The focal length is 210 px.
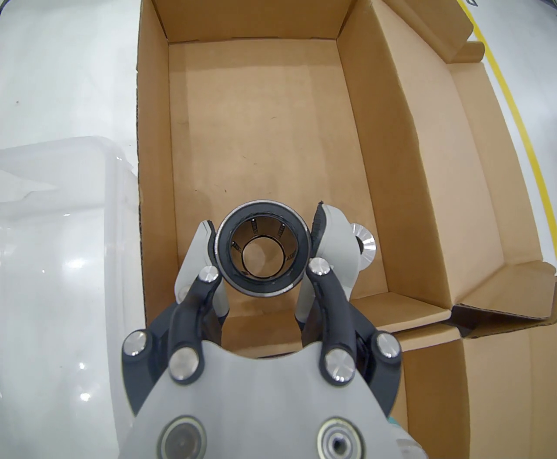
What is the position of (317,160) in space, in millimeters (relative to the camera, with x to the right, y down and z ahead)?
(46, -64, 222)

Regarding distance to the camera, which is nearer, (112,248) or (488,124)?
(112,248)

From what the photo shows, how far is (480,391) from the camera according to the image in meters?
0.14

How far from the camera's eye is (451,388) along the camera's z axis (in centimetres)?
15.0

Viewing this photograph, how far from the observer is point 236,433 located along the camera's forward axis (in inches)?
1.74

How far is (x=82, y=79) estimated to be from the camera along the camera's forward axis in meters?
0.21

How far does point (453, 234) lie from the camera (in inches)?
6.33

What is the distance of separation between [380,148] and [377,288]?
0.14 meters

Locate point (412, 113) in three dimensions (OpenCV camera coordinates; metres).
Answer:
(0.115, -0.089, 0.166)

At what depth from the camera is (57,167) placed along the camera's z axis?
0.403 feet

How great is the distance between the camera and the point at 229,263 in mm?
108

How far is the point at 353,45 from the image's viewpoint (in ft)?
0.72

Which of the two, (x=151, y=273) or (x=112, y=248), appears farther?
(x=151, y=273)

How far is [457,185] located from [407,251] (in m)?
0.08

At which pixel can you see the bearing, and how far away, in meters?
[263,254], 0.203 meters

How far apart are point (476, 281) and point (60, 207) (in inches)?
15.38

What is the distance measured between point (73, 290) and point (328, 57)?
0.37 meters

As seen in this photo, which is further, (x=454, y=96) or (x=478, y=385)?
(x=454, y=96)
